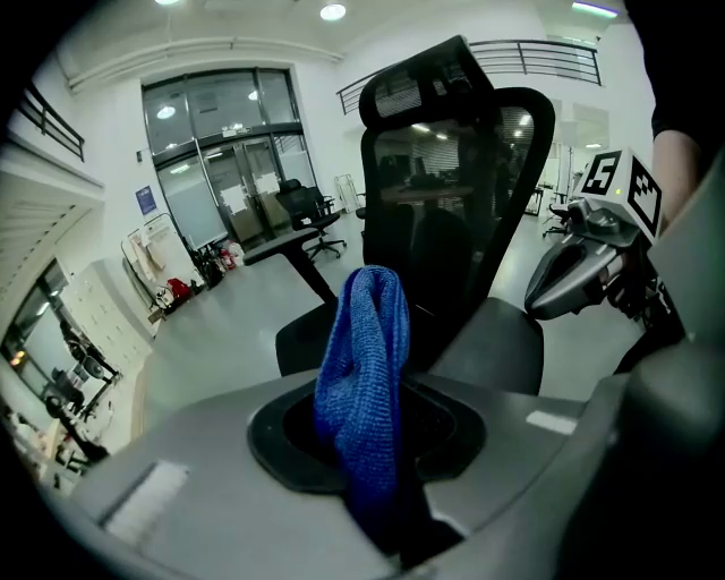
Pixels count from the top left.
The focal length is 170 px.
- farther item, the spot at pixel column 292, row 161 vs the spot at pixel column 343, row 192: the spot at pixel column 343, row 192
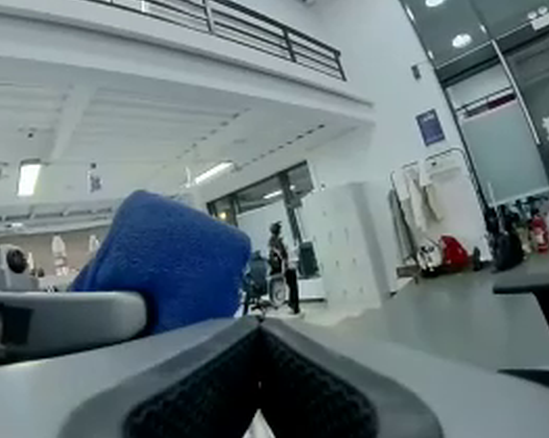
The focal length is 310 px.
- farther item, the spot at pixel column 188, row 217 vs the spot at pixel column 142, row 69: the spot at pixel column 142, row 69
